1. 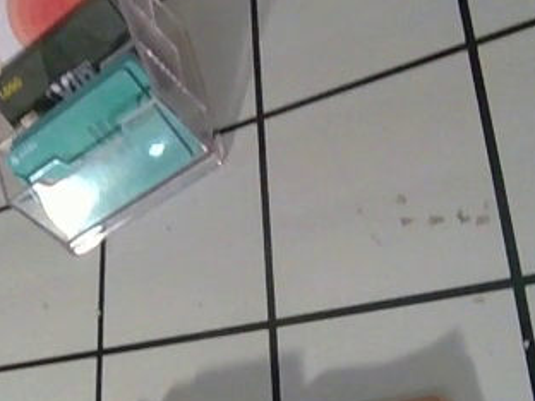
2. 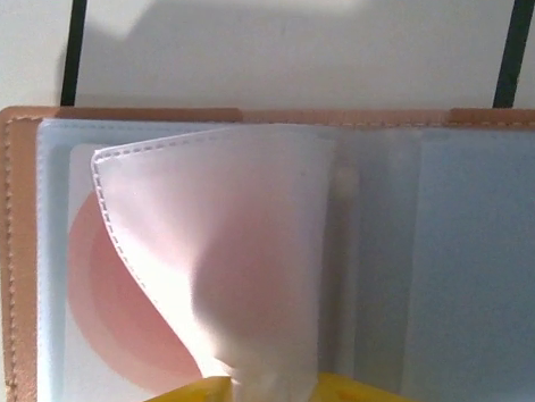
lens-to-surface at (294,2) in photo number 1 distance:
13 inches
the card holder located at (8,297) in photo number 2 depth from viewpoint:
5 inches
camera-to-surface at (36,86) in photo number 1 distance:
13 inches
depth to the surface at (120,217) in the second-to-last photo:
14 inches
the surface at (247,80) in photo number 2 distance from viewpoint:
4 inches
